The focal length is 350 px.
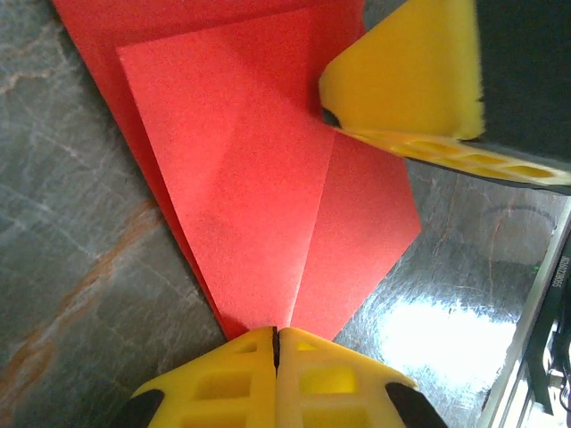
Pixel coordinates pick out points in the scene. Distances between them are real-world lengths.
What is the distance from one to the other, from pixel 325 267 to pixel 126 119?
0.224 ft

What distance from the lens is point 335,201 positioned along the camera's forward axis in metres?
0.108

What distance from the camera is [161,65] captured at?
71 millimetres

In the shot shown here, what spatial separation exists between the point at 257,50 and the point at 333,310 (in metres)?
0.078

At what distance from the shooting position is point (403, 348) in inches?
5.55

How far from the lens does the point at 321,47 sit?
0.101m

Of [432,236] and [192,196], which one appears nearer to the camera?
[192,196]

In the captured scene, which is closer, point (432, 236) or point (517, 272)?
point (432, 236)

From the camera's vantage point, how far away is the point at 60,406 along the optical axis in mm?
63

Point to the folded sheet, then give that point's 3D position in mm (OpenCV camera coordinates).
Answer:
(268, 196), at (-3, -5, 91)

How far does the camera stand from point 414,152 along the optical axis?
0.093m

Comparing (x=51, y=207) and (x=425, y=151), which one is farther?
(x=425, y=151)

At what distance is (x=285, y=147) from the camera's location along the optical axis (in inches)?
3.69

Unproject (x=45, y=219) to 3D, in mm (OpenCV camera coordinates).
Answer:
(-42, 1, 61)

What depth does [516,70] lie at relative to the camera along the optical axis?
0.067 meters

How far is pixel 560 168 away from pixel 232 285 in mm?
74

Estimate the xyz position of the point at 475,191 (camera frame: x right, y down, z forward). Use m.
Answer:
(0.105, -0.013, 0.188)

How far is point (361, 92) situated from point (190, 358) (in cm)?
7.4
